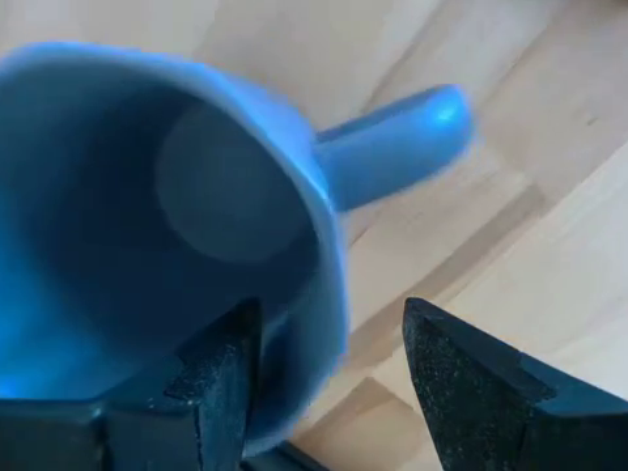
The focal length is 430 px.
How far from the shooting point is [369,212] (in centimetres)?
17.1

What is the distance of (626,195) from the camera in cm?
16.2

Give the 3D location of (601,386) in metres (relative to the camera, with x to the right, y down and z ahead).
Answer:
(0.125, 0.066, 0.189)

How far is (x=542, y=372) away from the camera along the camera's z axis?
6.9 centimetres

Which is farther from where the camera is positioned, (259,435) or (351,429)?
(351,429)

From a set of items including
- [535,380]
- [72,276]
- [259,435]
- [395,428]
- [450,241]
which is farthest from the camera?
[395,428]

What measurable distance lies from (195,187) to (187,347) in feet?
0.34

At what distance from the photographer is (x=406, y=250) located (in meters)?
0.17

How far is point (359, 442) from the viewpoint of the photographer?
0.690 feet

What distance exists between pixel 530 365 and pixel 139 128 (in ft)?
0.42

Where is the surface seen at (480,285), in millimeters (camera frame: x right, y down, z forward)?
(68, 21, 178)

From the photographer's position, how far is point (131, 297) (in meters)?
0.13

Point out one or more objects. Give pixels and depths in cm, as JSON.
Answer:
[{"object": "pale purple mug", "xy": [118, 224], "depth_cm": 14.4}]

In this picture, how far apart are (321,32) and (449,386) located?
0.406ft

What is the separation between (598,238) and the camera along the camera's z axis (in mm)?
168

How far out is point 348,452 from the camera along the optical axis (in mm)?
213

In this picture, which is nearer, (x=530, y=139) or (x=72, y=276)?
(x=72, y=276)

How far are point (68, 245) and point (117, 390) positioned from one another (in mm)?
78
